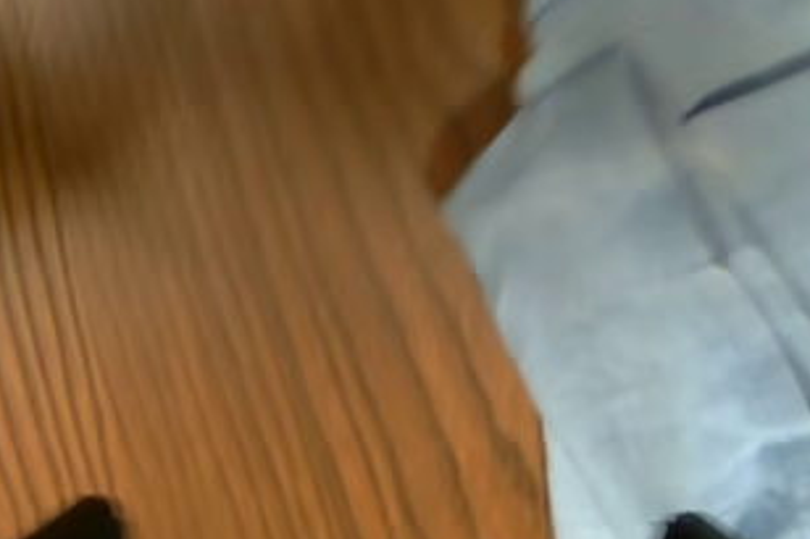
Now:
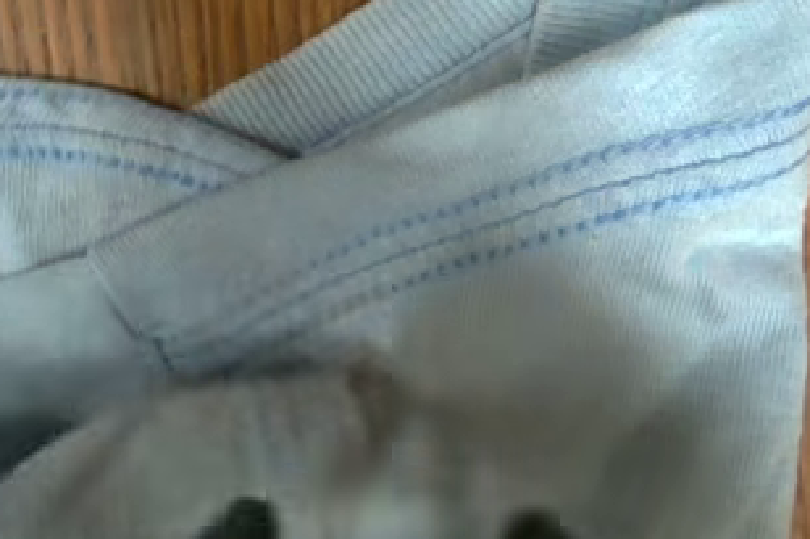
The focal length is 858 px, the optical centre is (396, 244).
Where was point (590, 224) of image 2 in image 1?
out of view
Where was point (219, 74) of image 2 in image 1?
out of view
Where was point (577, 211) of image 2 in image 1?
out of view
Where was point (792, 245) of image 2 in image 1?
out of view
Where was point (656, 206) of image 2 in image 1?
out of view
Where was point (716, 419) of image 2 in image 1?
out of view
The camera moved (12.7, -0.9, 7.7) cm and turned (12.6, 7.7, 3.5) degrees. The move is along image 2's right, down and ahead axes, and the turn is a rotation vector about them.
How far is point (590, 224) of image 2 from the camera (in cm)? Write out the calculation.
Same point in image 1: out of view, so can't triangulate
Depth by eye ≈ 11.3 cm
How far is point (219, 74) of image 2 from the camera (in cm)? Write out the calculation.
Same point in image 1: out of view, so can't triangulate
Depth by eye ≈ 13.1 cm
